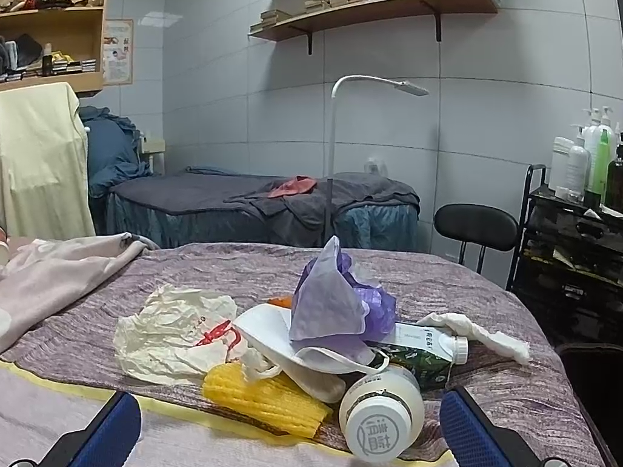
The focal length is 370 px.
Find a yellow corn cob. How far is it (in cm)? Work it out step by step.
Pixel: (261, 402)
Endpoints: (209, 370), (322, 425)
Apparent size = √((322 − 209)² + (425 − 370)²) = 126 px
Physical size ≈ 9.0 cm
Distance = focal length × physical size ÷ apparent size = 370 × 9.0 ÷ 126 = 26.4 cm
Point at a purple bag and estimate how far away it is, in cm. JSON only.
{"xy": [334, 299], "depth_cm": 26.7}
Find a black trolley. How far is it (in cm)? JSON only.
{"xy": [588, 257], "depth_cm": 64.7}
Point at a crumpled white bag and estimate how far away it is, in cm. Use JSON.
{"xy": [170, 341], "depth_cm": 35.8}
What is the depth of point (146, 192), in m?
1.722
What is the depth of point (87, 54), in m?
1.511
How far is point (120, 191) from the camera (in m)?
1.845
